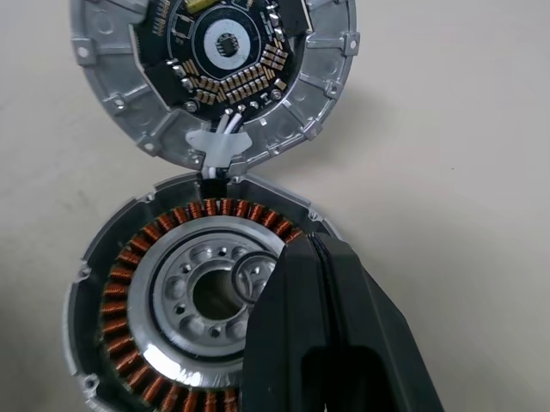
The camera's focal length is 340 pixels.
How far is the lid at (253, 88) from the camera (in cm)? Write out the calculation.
Real span ≈ 8.7 cm
Edges: (92, 88), (342, 88)
Span in the image = 342 - 92 = 250 px
Depth = focal length × real span / span in the image = 340 × 8.7 / 250 = 11.8 cm
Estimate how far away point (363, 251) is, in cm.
15.4
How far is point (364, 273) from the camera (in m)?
0.07
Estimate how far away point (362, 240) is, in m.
0.16
